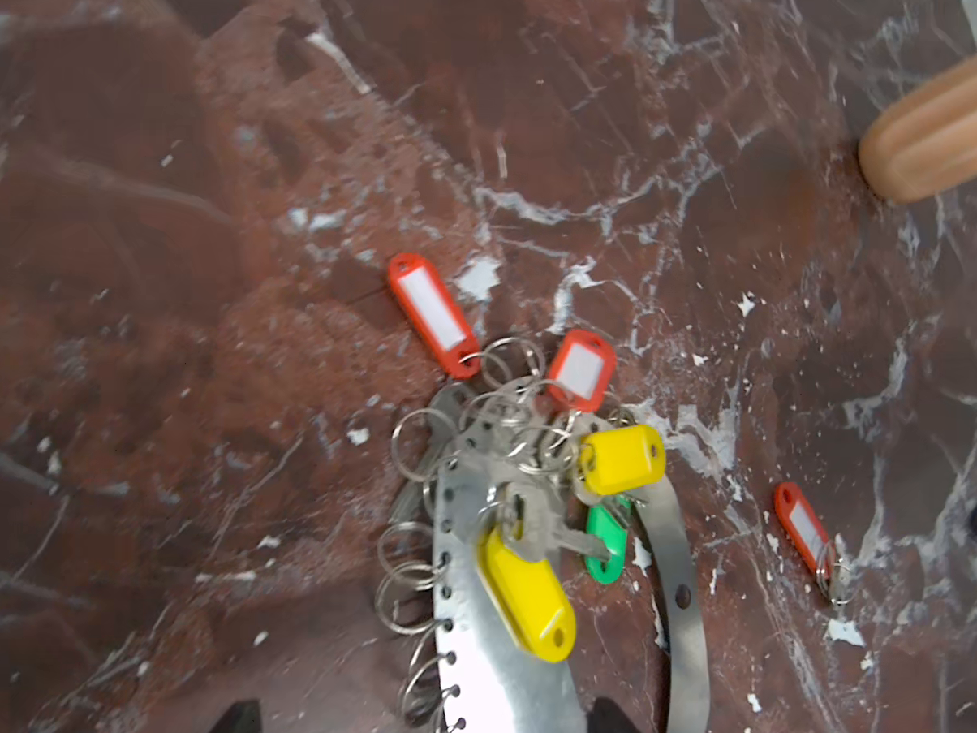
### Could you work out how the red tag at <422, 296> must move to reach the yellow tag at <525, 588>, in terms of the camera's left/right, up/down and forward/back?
3.5 centimeters to the right, 9.4 centimeters down, 0.9 centimeters back.

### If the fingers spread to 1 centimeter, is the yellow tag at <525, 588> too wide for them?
Yes.

